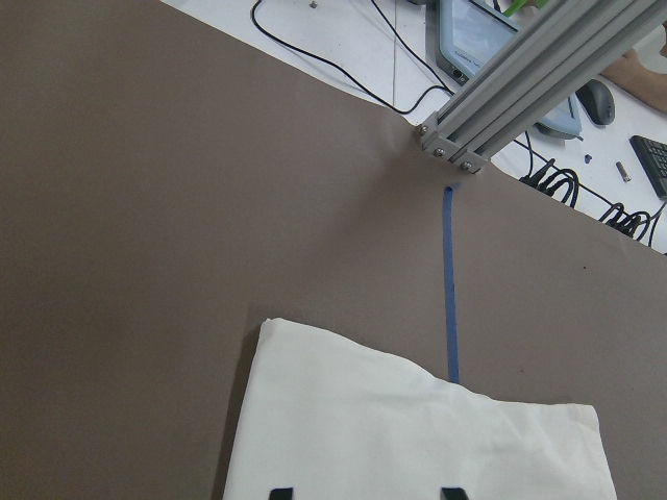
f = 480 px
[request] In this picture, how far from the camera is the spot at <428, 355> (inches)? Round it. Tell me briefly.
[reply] From the viewpoint of this photo, the spot at <428, 355> is 14 in away.
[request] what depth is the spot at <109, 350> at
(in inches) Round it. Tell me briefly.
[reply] From the viewpoint of this photo, the spot at <109, 350> is 10 in away.
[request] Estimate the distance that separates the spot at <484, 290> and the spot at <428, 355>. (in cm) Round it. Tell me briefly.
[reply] The real-world distance between the spot at <484, 290> and the spot at <428, 355> is approximately 10 cm.
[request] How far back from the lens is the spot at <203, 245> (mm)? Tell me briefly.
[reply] From where the picture was taken, the spot at <203, 245> is about 303 mm away.
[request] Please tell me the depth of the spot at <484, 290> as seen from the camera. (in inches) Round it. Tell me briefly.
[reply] In this image, the depth of the spot at <484, 290> is roughly 16 in.
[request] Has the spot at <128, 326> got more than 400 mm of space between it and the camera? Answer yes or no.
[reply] no
